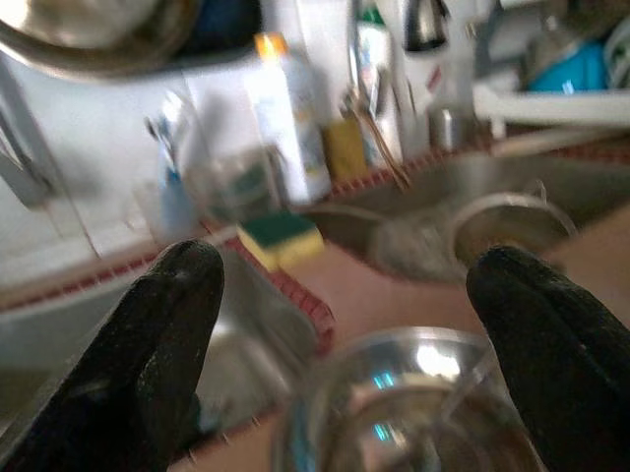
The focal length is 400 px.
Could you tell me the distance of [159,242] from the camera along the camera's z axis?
533 mm

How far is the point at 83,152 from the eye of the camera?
501 millimetres

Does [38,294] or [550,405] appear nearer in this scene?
[550,405]

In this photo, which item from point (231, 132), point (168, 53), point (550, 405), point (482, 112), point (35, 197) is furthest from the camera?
point (482, 112)

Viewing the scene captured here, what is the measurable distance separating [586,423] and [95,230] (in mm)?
581

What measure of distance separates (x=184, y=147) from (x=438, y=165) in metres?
0.413

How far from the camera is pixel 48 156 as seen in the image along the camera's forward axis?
1.590 ft

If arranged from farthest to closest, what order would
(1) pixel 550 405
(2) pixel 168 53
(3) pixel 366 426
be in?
(2) pixel 168 53
(3) pixel 366 426
(1) pixel 550 405

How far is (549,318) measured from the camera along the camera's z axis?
0.071 metres

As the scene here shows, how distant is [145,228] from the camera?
55.7cm

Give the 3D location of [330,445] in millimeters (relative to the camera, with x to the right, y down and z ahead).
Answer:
(6, 110, 204)

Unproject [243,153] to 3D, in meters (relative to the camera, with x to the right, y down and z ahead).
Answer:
(-0.101, -0.107, 0.547)

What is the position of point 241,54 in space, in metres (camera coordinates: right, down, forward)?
(-0.103, -0.242, 0.542)

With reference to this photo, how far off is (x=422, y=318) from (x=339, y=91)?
0.463 m

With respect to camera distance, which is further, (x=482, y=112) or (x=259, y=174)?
(x=482, y=112)

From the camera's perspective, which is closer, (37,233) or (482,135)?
(37,233)

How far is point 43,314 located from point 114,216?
0.150m

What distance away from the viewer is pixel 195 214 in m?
0.539

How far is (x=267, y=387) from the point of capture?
45.9 centimetres

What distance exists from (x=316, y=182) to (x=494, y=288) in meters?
0.487

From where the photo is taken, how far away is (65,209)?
0.510 m

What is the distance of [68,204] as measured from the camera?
0.510 metres

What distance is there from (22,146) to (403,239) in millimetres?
499
